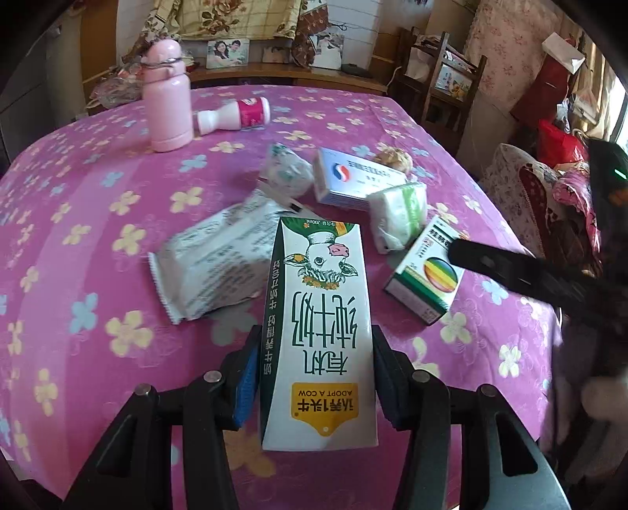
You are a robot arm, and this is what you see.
Find the true width of the milk carton.
Options: 3.0 cm | 4.8 cm
Answer: 4.8 cm
How far back from the lens is the milk carton?
Options: 17.8 cm | 3.1 cm | 5.6 cm | 10.0 cm
Answer: 10.0 cm
